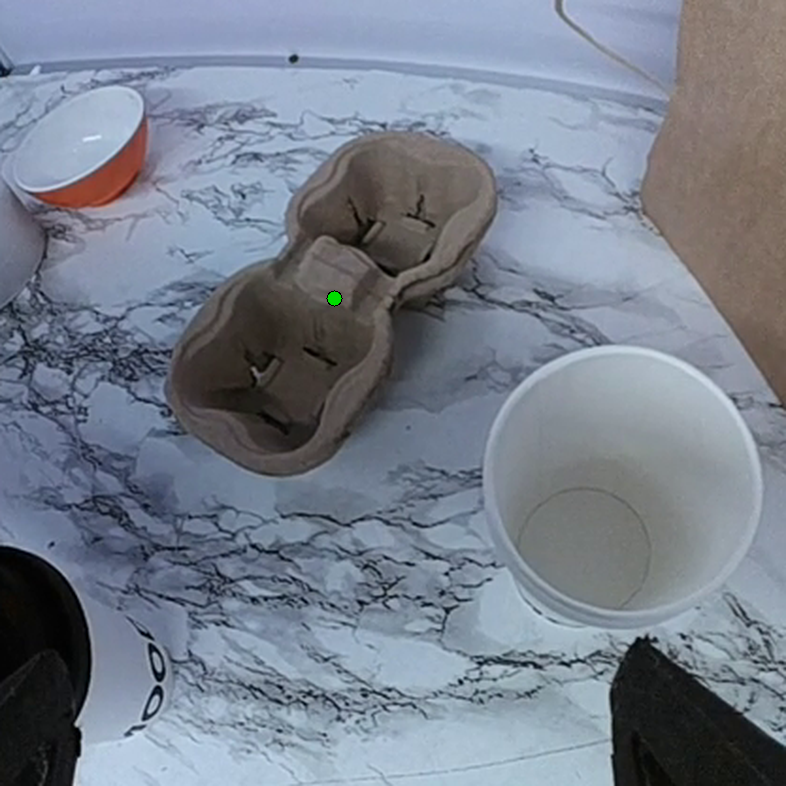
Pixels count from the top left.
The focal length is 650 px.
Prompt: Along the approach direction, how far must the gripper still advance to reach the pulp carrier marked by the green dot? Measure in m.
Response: 0.243m.

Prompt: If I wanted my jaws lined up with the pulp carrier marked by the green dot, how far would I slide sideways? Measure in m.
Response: 0.001m to the left, approximately.

